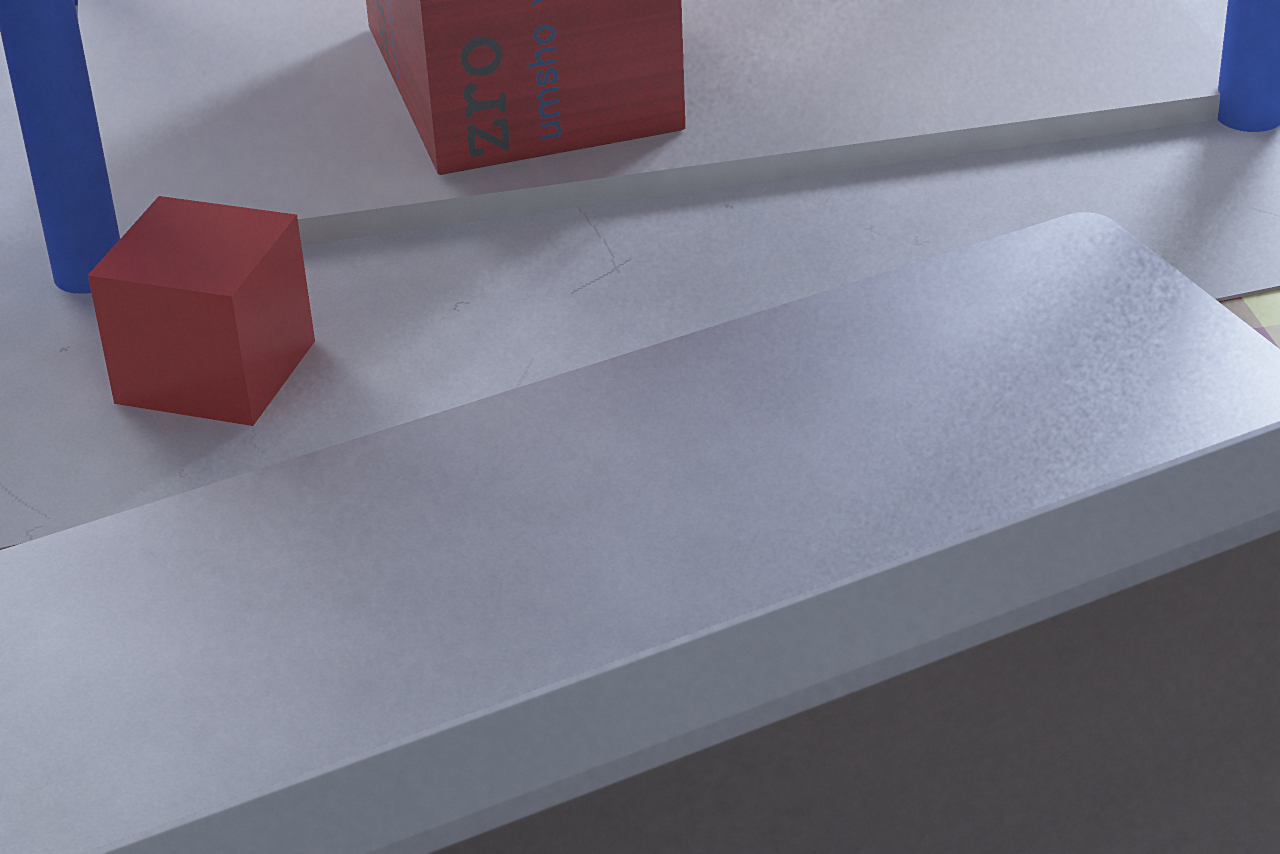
Which is the more faraway one, pixel 12,654 or pixel 420,810?
(a) pixel 420,810
(b) pixel 12,654
Answer: (b) pixel 12,654
depth from camera for the cube at 203,309
(a) 53.5 cm
(b) 167.2 cm
(c) 94.6 cm
(d) 30.3 cm
Answer: (a) 53.5 cm
Please tell me the depth of pixel 1205,437 as seen from the camera.
(a) 73.1 cm
(b) 51.4 cm
Answer: (b) 51.4 cm
quick check: pixel 431,838 or pixel 859,527 closer to cam?
(a) pixel 859,527
(b) pixel 431,838
Answer: (b) pixel 431,838
